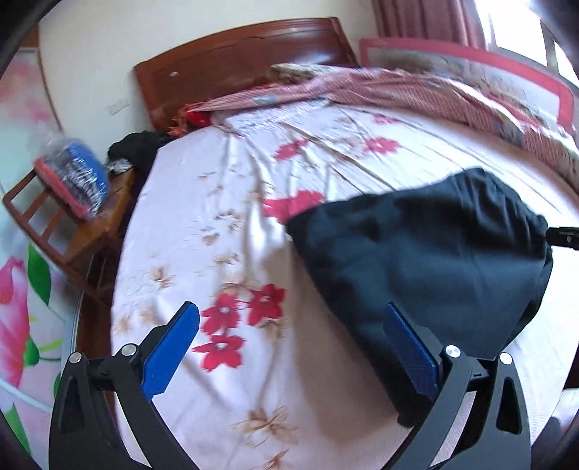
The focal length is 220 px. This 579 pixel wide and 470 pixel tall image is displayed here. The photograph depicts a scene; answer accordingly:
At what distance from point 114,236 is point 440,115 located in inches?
48.44

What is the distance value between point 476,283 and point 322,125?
633mm

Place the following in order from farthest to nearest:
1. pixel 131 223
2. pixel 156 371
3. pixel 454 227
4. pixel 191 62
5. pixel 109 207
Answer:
1. pixel 191 62
2. pixel 109 207
3. pixel 131 223
4. pixel 454 227
5. pixel 156 371

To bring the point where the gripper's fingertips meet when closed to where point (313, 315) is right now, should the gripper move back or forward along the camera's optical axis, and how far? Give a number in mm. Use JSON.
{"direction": "forward", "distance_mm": 91}

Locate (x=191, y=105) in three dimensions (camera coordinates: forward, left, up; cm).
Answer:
(98.1, 53.9, 76.4)

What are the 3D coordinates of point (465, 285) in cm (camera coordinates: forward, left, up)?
(15.0, -15.7, -3.9)

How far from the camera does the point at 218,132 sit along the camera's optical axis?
2.864 feet

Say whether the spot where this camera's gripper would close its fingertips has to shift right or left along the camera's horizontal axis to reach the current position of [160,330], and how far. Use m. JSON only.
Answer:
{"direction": "left", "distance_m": 0.056}

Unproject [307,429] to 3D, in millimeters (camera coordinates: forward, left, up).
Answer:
(142, -16, -162)

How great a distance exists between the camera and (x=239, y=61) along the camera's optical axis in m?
1.227

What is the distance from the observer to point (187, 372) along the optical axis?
196 millimetres

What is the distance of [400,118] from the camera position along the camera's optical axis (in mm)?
585

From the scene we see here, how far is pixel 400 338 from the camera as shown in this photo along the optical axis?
0.287 ft

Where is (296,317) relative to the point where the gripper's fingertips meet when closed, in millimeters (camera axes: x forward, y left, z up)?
(93, -8, -44)

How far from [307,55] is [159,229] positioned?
184.3cm

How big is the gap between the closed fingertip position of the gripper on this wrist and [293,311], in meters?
0.107

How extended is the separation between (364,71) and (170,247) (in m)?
1.062

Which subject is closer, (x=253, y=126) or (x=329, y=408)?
(x=329, y=408)

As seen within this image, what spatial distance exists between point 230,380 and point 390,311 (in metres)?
0.172

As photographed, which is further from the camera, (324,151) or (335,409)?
(324,151)

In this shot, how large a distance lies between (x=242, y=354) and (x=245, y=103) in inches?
43.40

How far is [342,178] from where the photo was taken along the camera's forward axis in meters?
0.390

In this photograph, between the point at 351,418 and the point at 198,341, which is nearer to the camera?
the point at 351,418

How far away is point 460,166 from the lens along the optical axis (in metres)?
0.357

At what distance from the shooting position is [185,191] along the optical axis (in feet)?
1.665

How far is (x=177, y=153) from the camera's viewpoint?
0.816 m

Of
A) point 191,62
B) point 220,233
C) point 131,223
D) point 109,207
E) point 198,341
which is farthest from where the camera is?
point 191,62
